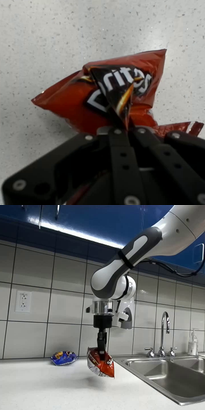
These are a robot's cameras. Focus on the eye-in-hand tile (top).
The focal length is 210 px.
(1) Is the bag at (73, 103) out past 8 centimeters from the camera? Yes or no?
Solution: yes
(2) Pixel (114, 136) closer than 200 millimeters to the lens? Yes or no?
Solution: yes
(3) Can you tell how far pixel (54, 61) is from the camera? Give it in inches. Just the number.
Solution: 9.9
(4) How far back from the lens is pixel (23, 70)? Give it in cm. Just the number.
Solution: 25.1
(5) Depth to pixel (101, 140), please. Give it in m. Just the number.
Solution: 0.124
